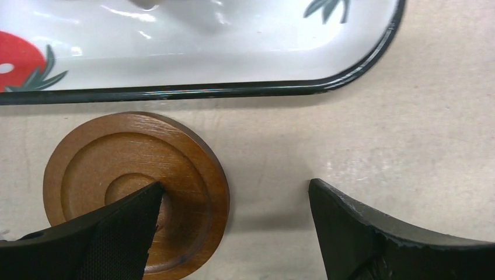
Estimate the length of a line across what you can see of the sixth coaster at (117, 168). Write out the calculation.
Physical size ~ 10.8 cm
Edge pixels: (60, 142), (222, 236)
Size in the image = sqrt((222 - 60)**2 + (236 - 142)**2) = 187 px
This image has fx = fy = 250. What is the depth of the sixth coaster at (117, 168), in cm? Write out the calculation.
Depth = focal length * physical size / size in the image = 250 * 10.8 / 187 = 14.4 cm
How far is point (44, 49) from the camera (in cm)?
13.7
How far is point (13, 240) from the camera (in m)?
0.168
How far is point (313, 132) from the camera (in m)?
0.145
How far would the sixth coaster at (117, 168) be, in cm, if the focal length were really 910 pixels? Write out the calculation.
Depth = focal length * physical size / size in the image = 910 * 10.8 / 187 = 52.6 cm
